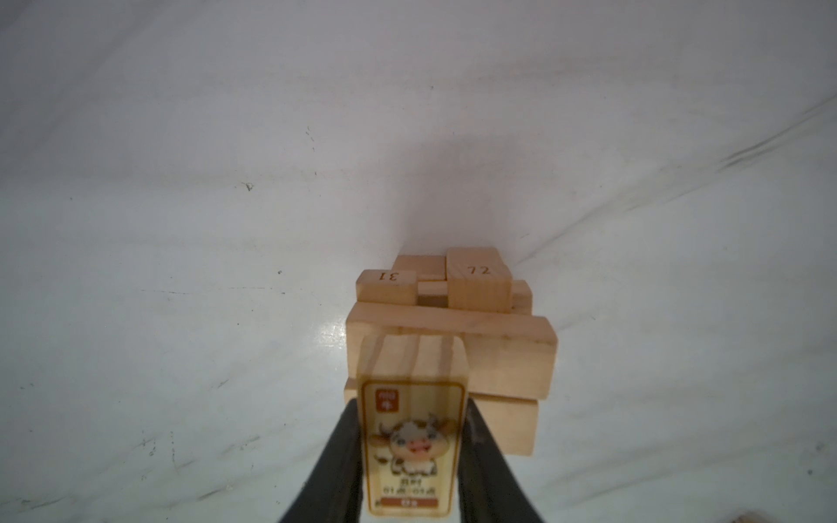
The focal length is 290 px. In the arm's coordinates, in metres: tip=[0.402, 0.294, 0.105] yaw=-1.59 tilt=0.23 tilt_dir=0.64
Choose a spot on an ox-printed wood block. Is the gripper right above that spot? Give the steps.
Ox-printed wood block: pixel (414, 367)
Going straight down, the gripper lands at: (405, 415)
Gap right in the image ≈ 0.005 m
Gap up in the image ≈ 0.025 m
Image right, in the arm's axes = (cos(yaw), sin(yaw)) = (cos(-1.59), sin(-1.59)) = (-0.019, -1.000)
Image up, in the arm's axes = (-sin(yaw), cos(yaw)) = (1.000, -0.019)
Move = gap right × image right + gap up × image up = 0.005 × (-0.019, -1.000) + 0.025 × (1.000, -0.019) = (0.025, -0.005) m
Goal = tip + move = (0.402, 0.294) + (0.025, -0.005) = (0.427, 0.289) m
Length of the move = √(0.025² + (-0.005)²) = 0.025 m
Lined up (within 0.02 m)? 0.025 ≥ 0.02, so no
